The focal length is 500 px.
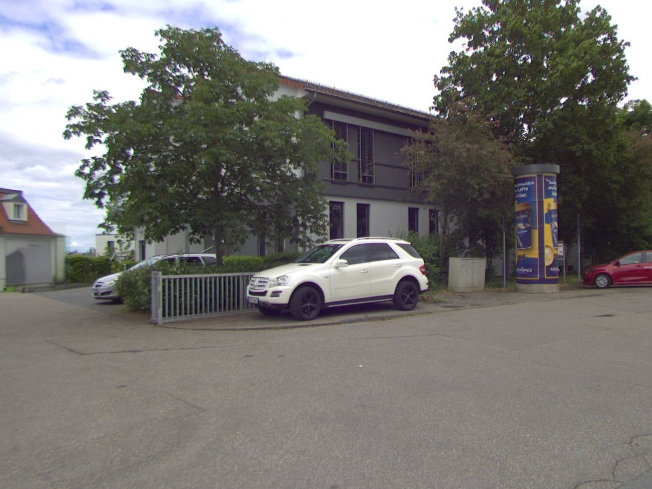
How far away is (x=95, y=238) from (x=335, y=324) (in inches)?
2420

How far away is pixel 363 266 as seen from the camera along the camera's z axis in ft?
38.3

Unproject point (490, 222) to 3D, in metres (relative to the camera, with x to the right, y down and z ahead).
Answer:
(6.75, -0.88, 20.01)

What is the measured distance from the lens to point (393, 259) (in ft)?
40.1

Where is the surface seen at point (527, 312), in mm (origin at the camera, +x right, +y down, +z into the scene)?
(4699, 1518, 11309)

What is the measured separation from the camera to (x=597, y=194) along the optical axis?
79.0 ft

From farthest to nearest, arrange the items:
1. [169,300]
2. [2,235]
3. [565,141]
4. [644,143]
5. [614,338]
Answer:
[2,235] > [644,143] > [565,141] > [169,300] > [614,338]

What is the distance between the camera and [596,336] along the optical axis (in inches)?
312

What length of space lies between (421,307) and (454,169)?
6.07 meters

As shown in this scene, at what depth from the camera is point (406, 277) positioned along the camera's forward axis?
41.7 feet

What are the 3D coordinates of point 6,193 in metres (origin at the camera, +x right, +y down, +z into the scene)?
(-24.93, -3.87, 41.19)

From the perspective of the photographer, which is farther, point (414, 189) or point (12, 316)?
point (414, 189)

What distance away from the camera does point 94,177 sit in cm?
1309

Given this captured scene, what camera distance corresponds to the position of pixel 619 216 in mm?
25326

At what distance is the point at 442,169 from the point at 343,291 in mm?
7292

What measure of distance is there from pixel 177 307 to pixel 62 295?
9.56 m

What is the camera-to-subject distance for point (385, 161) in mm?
22553

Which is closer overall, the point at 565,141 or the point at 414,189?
the point at 565,141

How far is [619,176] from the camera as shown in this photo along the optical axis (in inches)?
849

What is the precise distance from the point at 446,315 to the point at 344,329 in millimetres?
2836

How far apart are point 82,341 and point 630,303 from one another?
12.9 m

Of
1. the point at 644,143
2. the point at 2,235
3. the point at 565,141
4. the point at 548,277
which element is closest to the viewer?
the point at 548,277

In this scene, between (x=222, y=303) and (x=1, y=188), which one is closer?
(x=222, y=303)
